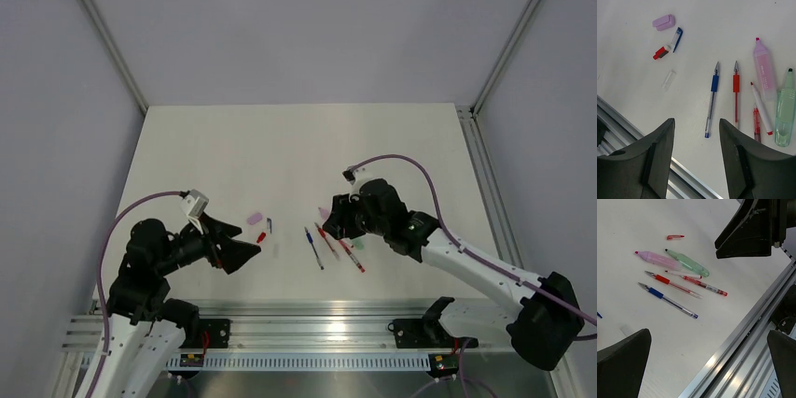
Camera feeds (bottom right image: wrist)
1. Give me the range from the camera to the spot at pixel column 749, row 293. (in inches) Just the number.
21.2
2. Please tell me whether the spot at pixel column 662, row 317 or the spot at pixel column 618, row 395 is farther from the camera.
spot at pixel column 662, row 317
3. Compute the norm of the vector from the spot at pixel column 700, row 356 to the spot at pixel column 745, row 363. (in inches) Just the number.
4.3
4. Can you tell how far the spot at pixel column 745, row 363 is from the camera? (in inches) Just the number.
16.9
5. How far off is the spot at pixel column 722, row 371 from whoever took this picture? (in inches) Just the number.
15.8
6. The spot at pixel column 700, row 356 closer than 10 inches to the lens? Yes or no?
no
